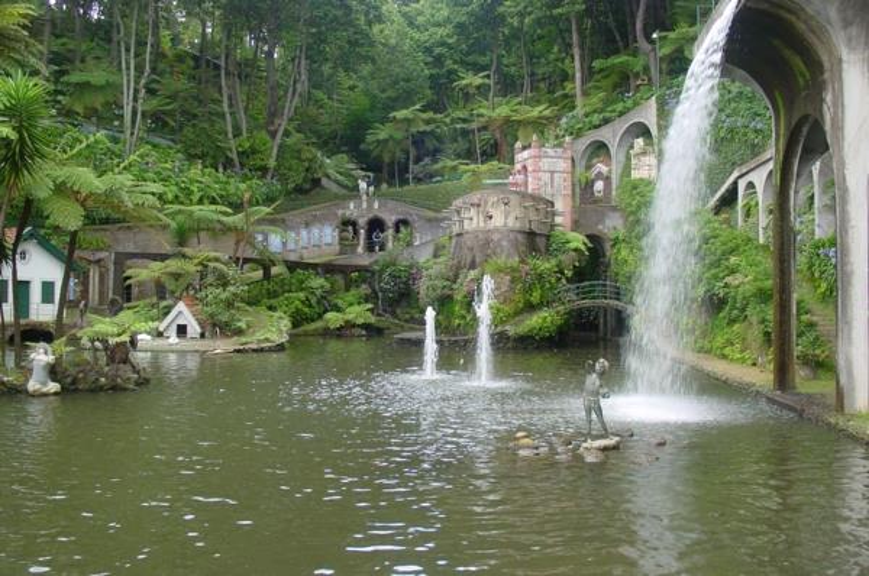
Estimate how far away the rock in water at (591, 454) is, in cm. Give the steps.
Opposite edges: (578, 453), (605, 455)
Actual size: about 33.5 cm
Apparent size = sqrt((605 - 578)^2 + (455 - 453)^2) = 27 px
Focal length: about 890 px
Depth = focal length * actual size / apparent size = 890 * 33.5 / 27 = 1104.3 cm
